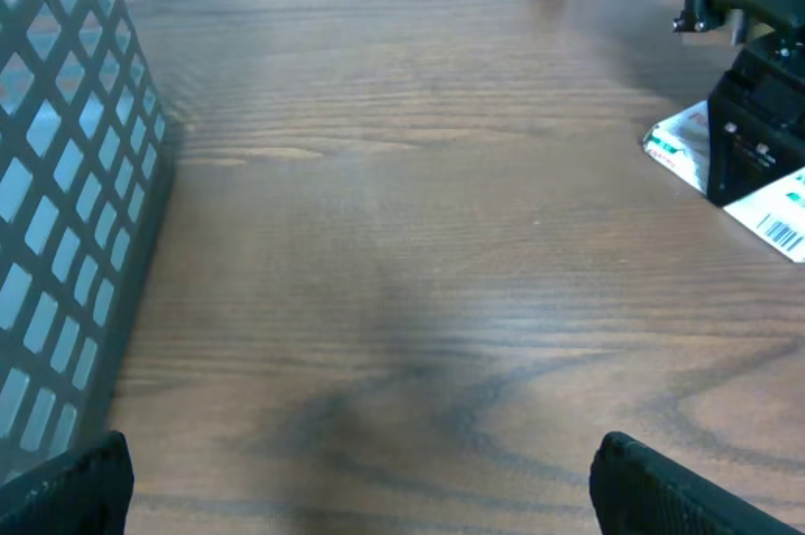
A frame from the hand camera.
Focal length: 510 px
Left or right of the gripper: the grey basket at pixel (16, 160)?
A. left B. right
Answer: A
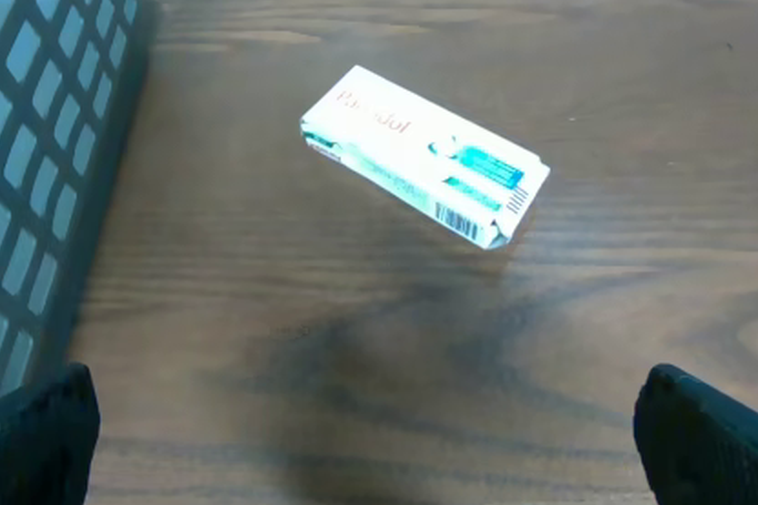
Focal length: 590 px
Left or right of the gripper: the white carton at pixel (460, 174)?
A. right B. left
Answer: A
